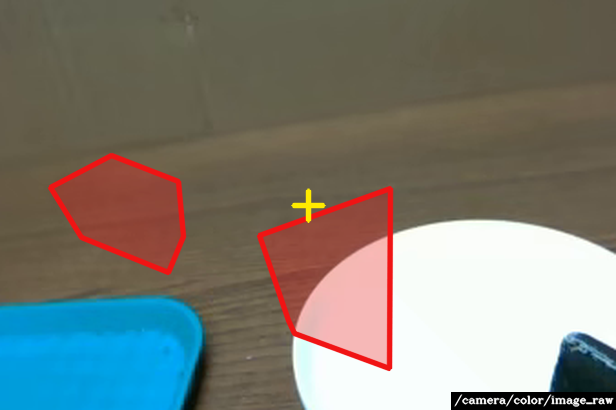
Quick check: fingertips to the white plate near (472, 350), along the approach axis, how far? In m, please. 0.168 metres
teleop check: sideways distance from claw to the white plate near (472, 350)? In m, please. 0.108 metres right
